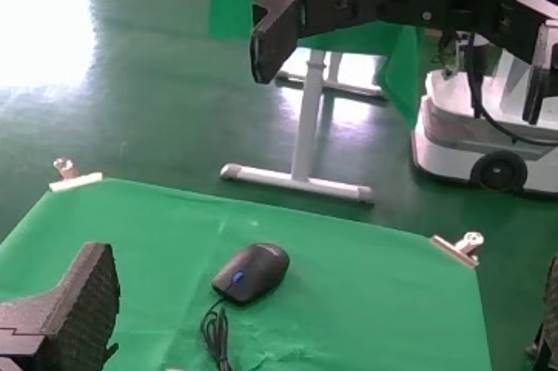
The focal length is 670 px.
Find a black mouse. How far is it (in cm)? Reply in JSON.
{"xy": [250, 276], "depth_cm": 82.2}
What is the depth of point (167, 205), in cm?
97.3
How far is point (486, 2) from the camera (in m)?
0.345
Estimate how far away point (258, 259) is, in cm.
84.6
